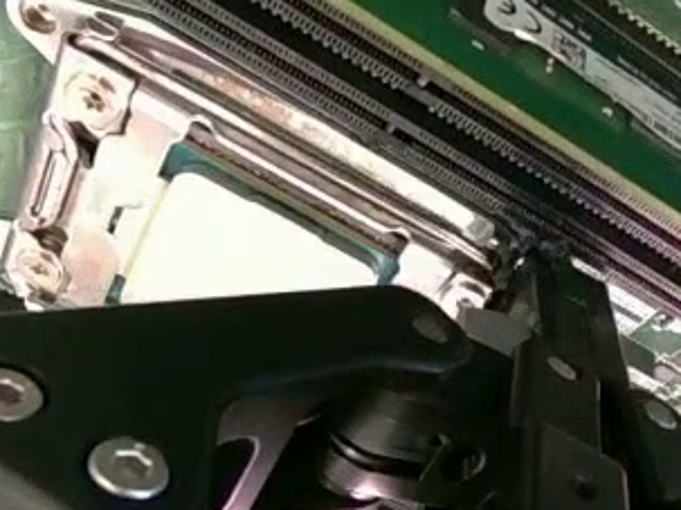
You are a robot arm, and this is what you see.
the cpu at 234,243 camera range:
16.3 cm
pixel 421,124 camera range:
14.2 cm
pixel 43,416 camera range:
7.9 cm
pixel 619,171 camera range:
10.2 cm
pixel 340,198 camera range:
15.7 cm
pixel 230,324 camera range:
10.1 cm
